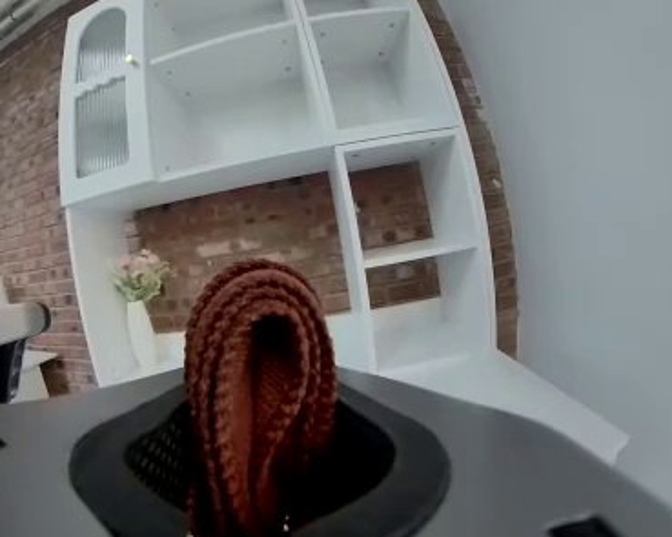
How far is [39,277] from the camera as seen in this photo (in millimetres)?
786

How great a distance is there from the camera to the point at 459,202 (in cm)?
64.4

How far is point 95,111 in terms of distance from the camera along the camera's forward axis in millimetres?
460

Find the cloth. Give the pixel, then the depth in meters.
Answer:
[259,374], 0.075 meters

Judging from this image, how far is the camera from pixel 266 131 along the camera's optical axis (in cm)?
75.2

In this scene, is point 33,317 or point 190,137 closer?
point 33,317

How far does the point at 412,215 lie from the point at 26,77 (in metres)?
1.978

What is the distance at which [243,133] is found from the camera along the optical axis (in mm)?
743

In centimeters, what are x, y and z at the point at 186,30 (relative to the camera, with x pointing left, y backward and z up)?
(49.0, -65.7, 85.1)

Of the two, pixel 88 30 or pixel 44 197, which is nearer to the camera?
pixel 88 30

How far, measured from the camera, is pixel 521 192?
87.1cm

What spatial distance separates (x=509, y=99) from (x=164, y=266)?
1.256 meters

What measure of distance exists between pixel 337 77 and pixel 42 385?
1758 millimetres

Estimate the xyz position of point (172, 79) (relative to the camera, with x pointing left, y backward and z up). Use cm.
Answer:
(43.3, -55.6, 52.4)

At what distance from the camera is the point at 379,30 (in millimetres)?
589

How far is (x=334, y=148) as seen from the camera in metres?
0.562

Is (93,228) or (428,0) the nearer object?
(93,228)

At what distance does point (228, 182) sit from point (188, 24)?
25.27 inches
